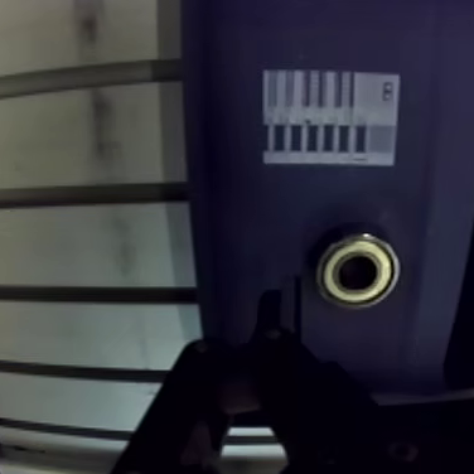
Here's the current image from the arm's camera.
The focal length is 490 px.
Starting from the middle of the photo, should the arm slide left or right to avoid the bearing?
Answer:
left
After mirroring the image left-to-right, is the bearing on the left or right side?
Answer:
left
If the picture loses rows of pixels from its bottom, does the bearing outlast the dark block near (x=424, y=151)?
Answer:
no
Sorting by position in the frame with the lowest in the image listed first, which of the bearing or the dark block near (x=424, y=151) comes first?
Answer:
the bearing
